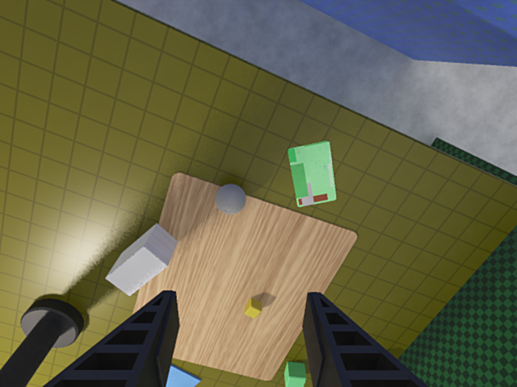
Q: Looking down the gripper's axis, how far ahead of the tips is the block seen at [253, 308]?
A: about 26.5 centimetres
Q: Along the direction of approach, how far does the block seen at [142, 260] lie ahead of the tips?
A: about 23.7 centimetres
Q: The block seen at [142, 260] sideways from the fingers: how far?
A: 13.6 centimetres left
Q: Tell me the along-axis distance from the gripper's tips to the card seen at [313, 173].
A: about 29.8 centimetres
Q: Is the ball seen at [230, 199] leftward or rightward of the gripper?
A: left
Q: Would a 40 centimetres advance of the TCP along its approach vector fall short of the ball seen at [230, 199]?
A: no
